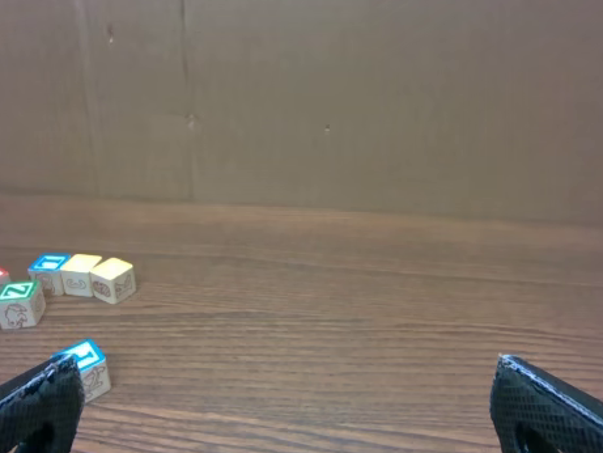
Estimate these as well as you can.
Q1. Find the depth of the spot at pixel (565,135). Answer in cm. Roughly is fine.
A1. 58 centimeters

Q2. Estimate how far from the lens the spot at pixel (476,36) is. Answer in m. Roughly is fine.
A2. 0.53 meters

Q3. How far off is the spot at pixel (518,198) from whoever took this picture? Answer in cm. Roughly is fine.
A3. 62 centimeters

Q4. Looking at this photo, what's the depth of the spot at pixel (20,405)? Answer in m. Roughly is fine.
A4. 0.07 meters

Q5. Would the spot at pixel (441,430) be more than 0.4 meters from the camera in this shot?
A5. no

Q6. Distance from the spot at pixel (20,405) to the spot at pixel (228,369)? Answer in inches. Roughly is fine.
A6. 11 inches

